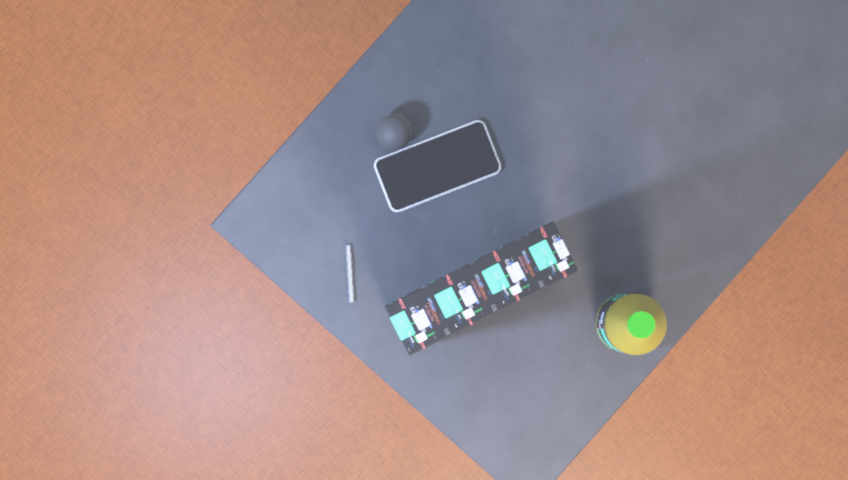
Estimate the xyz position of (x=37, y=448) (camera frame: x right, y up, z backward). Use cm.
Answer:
(-64.8, -34.9, -321.9)

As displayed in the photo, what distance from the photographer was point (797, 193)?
7.596 feet

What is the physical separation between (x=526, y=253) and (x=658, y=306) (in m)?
0.237

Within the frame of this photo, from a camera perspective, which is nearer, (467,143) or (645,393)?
(467,143)

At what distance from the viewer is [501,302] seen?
202.5 cm

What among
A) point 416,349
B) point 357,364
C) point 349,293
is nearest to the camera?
point 416,349

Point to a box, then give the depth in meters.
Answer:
(481, 288), 2.025 meters

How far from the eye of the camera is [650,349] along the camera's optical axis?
7.186ft

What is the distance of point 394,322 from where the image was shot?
2.023m

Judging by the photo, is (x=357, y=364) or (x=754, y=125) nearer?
(x=754, y=125)

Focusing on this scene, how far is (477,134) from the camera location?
2304 mm

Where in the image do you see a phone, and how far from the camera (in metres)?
[437,166], 2.302 metres

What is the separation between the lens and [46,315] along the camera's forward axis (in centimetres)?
322.6

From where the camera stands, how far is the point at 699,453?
323.4cm

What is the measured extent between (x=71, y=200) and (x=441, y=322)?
4.473 feet

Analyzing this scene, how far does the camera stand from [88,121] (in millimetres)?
3237

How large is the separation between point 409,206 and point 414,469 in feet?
3.345

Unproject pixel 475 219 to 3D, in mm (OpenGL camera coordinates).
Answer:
(62, 25, -2309)

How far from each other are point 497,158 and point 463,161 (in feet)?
0.134
